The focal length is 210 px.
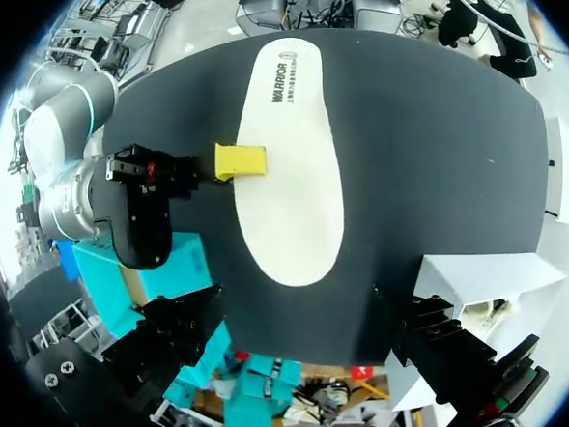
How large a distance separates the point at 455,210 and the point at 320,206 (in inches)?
10.52

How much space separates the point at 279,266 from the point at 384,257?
22.1cm

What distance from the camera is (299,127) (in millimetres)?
154

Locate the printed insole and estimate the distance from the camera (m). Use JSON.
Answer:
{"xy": [291, 165], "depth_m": 0.153}

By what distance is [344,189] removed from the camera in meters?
0.29

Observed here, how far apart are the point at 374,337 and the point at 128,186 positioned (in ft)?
1.50

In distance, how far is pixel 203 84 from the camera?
29.8cm

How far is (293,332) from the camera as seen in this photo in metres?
0.37

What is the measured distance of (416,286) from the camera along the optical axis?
28.5 centimetres

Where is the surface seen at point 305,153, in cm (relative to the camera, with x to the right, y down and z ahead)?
(1.6, -4.7, 15.2)

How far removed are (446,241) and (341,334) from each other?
26.8cm

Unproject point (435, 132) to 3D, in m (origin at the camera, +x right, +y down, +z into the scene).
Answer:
(0.226, -0.126, 0.230)

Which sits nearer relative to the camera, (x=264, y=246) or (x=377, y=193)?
(x=264, y=246)

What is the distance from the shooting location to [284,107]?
0.511 ft

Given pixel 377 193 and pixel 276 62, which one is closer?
pixel 276 62

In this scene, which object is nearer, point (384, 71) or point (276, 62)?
point (276, 62)

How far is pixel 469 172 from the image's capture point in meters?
0.22

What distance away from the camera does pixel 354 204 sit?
28.7cm
